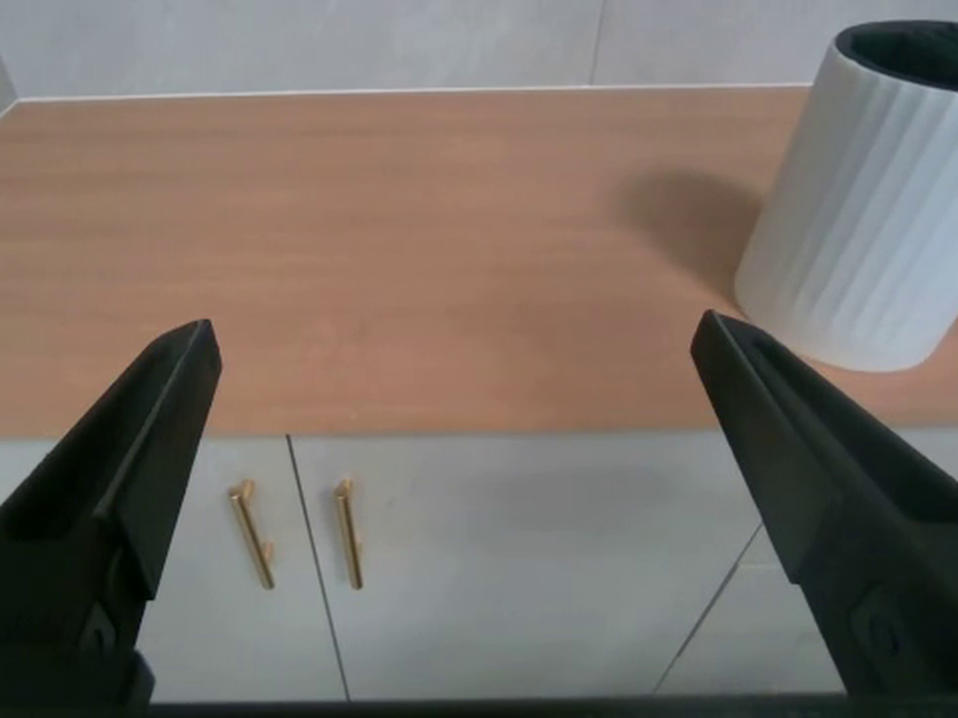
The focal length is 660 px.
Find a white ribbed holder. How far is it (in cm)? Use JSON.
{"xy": [917, 168], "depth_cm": 37.6}
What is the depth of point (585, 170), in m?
0.720
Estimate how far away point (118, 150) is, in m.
0.763
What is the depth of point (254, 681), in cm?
85.6
